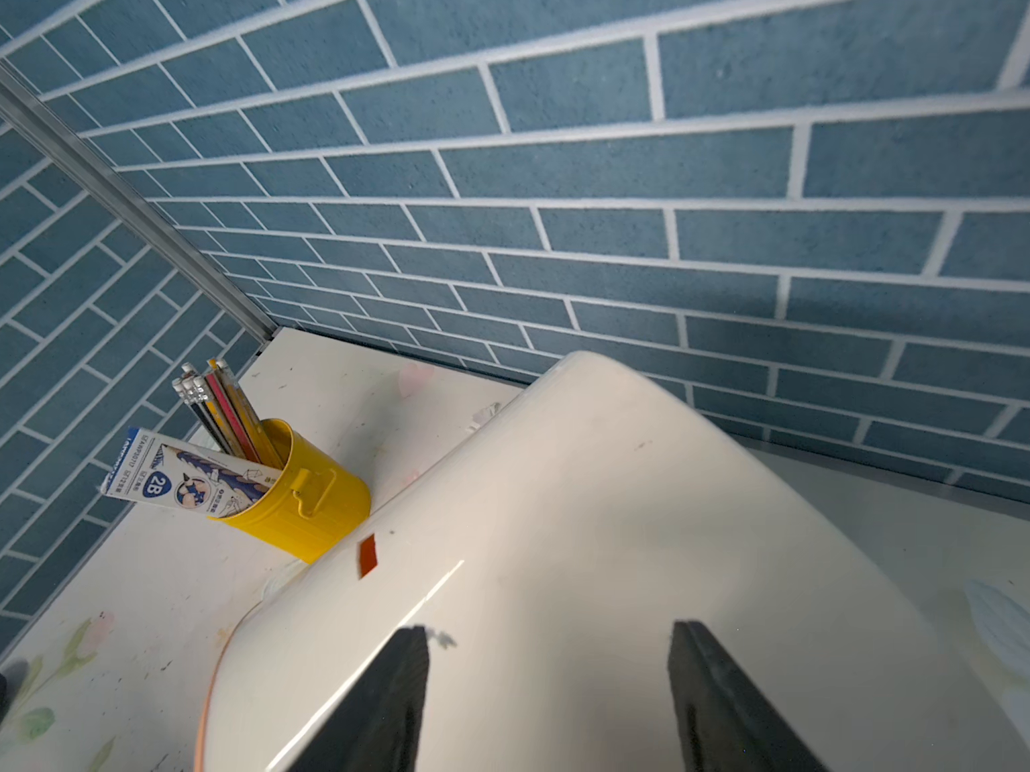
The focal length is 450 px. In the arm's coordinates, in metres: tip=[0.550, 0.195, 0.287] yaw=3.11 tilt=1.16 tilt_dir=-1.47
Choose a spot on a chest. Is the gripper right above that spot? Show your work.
Chest: pixel (581, 489)
Going straight down, the gripper lands at: (564, 661)
Gap right in the picture: about 0.007 m
Gap up in the picture: about 0.041 m
Picture right, in the arm's axes = (cos(yaw), sin(yaw)) = (cos(3.11), sin(3.11)) = (-1.000, 0.032)
Picture up, in the arm's axes = (-sin(yaw), cos(yaw)) = (-0.032, -1.000)
Move = gap right * picture right + gap up * picture up = 0.007 * (-1.000, 0.032) + 0.041 * (-0.032, -1.000) = (-0.008, -0.041) m
Target = tip + move = (0.550, 0.195) + (-0.008, -0.041) = (0.542, 0.154) m
Distance to move = sqrt((-0.008)^2 + (-0.041)^2) = 0.042 m
Lined up (within 0.02 m)? 0.042 >= 0.02, so no
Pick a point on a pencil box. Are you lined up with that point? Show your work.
Pencil box: pixel (193, 486)
Going straight down, the gripper lands at: (564, 661)
Gap right in the picture: about -0.329 m
Gap up in the picture: about 0.143 m
Picture right, in the arm's axes = (cos(yaw), sin(yaw)) = (cos(3.11), sin(3.11)) = (-1.000, 0.032)
Picture up, in the arm's axes = (-sin(yaw), cos(yaw)) = (-0.032, -1.000)
Move = gap right * picture right + gap up * picture up = -0.329 * (-1.000, 0.032) + 0.143 * (-0.032, -1.000) = (0.324, -0.154) m
Target = tip + move = (0.550, 0.195) + (0.324, -0.154) = (0.874, 0.041) m
Distance to move = sqrt(0.324^2 + (-0.154)^2) = 0.359 m
Lined up (within 0.02 m)? 0.359 >= 0.02, so no
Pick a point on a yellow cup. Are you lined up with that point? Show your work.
Yellow cup: pixel (311, 506)
Going straight down, the gripper lands at: (564, 661)
Gap right in the picture: about -0.275 m
Gap up in the picture: about 0.151 m
Picture right, in the arm's axes = (cos(yaw), sin(yaw)) = (cos(3.11), sin(3.11)) = (-1.000, 0.032)
Picture up, in the arm's axes = (-sin(yaw), cos(yaw)) = (-0.032, -1.000)
Move = gap right * picture right + gap up * picture up = -0.275 * (-1.000, 0.032) + 0.151 * (-0.032, -1.000) = (0.270, -0.160) m
Target = tip + move = (0.550, 0.195) + (0.270, -0.160) = (0.820, 0.035) m
Distance to move = sqrt(0.270^2 + (-0.160)^2) = 0.314 m
Lined up (within 0.02 m)? 0.314 >= 0.02, so no
